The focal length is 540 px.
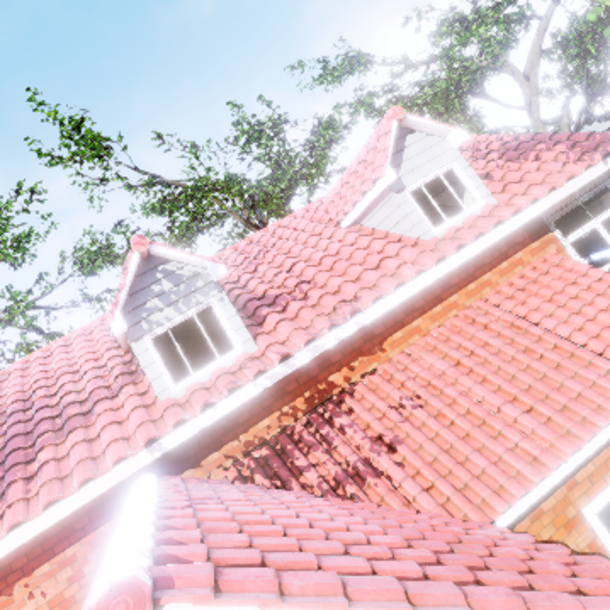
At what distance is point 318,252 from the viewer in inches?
495

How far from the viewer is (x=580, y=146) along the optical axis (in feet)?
41.8

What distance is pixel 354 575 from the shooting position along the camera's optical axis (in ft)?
13.4

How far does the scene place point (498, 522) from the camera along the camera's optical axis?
26.0 ft

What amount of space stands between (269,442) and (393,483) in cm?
216

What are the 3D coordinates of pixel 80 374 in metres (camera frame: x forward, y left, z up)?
(11.42, 4.80, -1.45)

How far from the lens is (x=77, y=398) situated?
10491mm

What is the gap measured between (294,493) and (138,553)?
5.27m

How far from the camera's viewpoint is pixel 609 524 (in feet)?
40.6

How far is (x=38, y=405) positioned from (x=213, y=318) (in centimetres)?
405

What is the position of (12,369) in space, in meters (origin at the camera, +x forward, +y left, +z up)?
(12.81, 7.12, -1.55)

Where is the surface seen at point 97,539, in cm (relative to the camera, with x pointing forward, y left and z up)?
(874, 327, -359)

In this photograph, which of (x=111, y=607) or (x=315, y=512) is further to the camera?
(x=315, y=512)

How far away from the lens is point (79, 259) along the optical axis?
78.2 feet

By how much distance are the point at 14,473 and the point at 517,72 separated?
21394 millimetres

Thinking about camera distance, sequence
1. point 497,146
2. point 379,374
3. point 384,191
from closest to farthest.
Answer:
1. point 379,374
2. point 384,191
3. point 497,146

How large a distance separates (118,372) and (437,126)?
8.30 m

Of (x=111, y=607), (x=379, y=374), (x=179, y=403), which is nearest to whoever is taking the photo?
(x=111, y=607)

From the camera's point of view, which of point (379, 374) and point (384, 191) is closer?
point (379, 374)

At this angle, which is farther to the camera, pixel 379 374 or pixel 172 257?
pixel 379 374

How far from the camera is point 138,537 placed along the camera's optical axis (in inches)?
159

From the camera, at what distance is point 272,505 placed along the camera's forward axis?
674 cm

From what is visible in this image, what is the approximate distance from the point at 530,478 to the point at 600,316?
3567 millimetres
